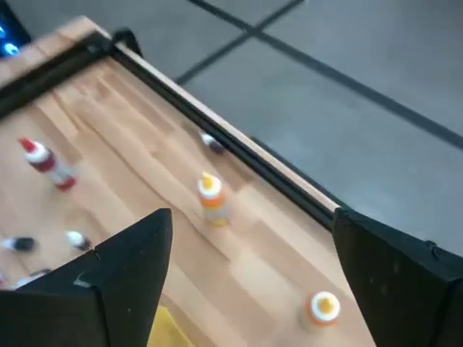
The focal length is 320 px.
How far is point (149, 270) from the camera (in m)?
0.08
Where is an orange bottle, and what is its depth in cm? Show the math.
Pixel: (208, 184)
Edges: (200, 201), (224, 197)
Size in the image = sqrt((224 - 200)**2 + (201 - 197)**2) = 24 px
Physical size ~ 3.1 cm
Depth = focal length * physical size / size in the image = 320 * 3.1 / 24 = 41.3 cm
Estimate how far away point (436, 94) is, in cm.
166.5
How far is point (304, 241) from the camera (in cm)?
44.1
